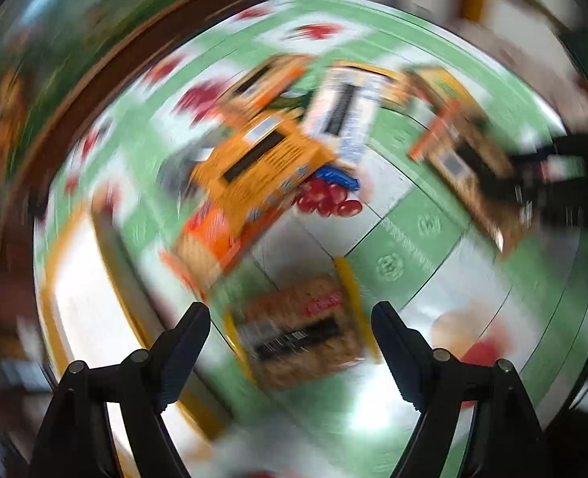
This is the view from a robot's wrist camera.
(1) whats closer to the camera pixel column 334, row 131 or pixel column 94, row 126
Solution: pixel column 334, row 131
(2) How far back from the lens is pixel column 470, row 79, in mm?
Solution: approx. 201 millimeters
(3) Does pixel column 436, row 185 lie farther from the camera than pixel column 442, row 53? (yes/no)
Solution: no
(4) Tell me: pixel column 161, row 256 or pixel column 133, row 299, which is nearer the camera?
Solution: pixel column 133, row 299
(5) distance pixel column 161, row 256 and pixel column 334, row 131
(in mm)
Solution: approx. 190 millimeters
(6) Estimate how far pixel column 436, row 185 lies from pixel column 470, row 79 in the physical scene. (in mm)
Solution: approx. 187 millimeters
